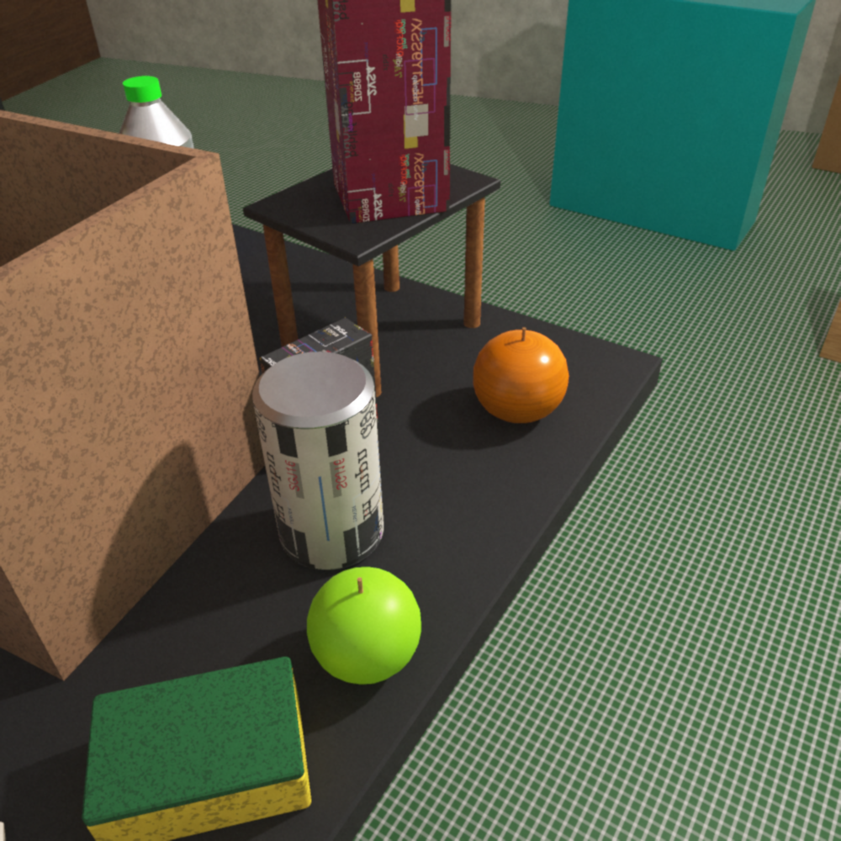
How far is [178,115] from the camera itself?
11.561ft

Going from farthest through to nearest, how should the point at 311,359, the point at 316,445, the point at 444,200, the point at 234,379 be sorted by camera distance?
1. the point at 444,200
2. the point at 234,379
3. the point at 311,359
4. the point at 316,445

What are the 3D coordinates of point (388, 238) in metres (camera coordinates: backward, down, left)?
(-0.546, -0.124, 0.022)

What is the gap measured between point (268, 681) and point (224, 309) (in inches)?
8.40

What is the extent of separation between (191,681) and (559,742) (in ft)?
3.39

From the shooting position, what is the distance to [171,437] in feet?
1.51

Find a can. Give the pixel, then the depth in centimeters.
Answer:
[321,457], 42.6 centimeters

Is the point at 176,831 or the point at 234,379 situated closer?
the point at 176,831

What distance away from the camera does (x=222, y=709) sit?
382mm

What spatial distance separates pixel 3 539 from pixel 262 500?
188 millimetres

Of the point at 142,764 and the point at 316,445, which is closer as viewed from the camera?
the point at 142,764

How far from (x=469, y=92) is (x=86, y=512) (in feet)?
11.81

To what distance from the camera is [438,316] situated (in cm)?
70.6

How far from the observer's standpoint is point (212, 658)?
1.458 ft

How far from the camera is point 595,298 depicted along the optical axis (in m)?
2.31

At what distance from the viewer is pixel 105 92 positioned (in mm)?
3783

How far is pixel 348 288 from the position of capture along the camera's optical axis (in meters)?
0.75

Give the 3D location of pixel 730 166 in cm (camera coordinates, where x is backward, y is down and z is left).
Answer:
(-237.1, -75.3, -91.7)
